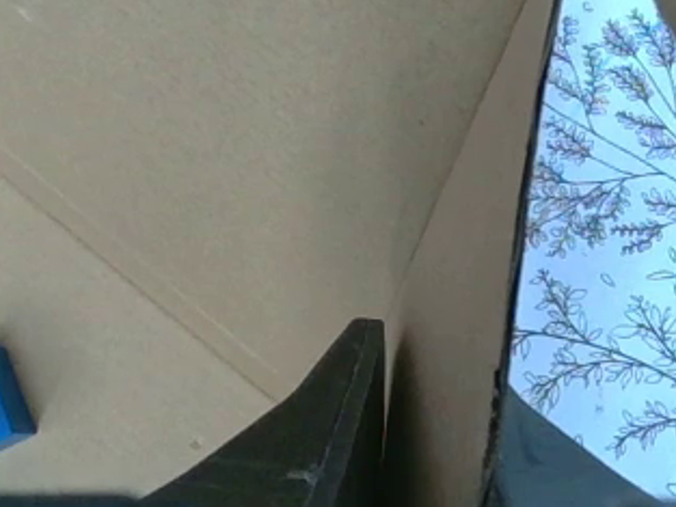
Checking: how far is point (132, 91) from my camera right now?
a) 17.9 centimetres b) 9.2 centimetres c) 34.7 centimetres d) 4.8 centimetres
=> a
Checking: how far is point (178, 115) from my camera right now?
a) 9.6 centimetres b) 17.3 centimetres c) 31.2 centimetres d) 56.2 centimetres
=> b
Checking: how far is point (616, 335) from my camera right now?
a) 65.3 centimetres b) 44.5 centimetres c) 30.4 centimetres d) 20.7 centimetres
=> c
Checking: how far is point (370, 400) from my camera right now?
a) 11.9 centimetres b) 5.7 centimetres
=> a
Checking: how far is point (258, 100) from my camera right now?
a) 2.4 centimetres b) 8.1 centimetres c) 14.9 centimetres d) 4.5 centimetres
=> c
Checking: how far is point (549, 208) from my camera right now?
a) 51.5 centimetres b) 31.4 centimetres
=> b
